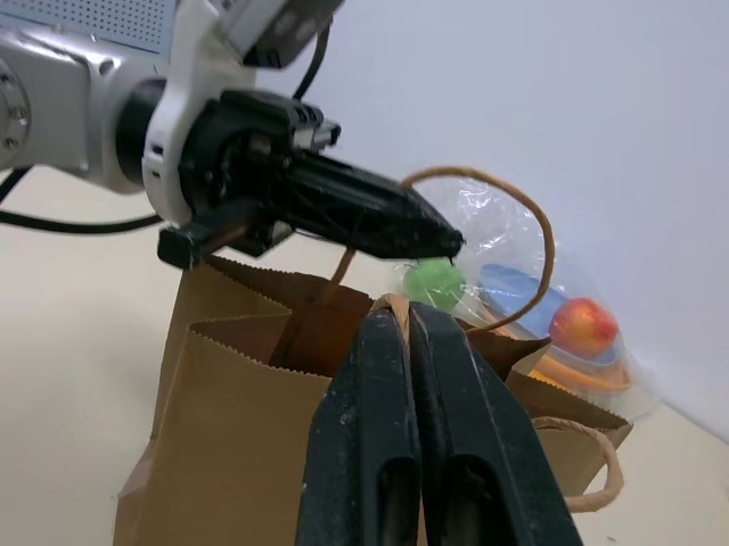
1. Need depth of the spot at pixel (92, 129) from the camera. I need it in millimetres. Just the number.
180
2. What distance separates the spot at pixel (310, 292) from the camera (millimetres)? Just the number.
188
3. Which of the spot at pixel (261, 242) and the spot at pixel (345, 381) is at the front, depth-wise?
spot at pixel (345, 381)
4. How far is the spot at pixel (597, 333) to the spot at pixel (92, 129) (millimetres)? Just the number.
528
